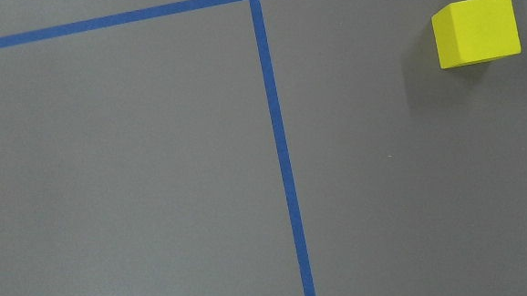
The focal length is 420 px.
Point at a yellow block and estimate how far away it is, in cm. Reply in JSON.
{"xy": [475, 29], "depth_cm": 33.5}
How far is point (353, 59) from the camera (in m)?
0.389
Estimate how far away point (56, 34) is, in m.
0.397
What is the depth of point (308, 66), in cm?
38.9
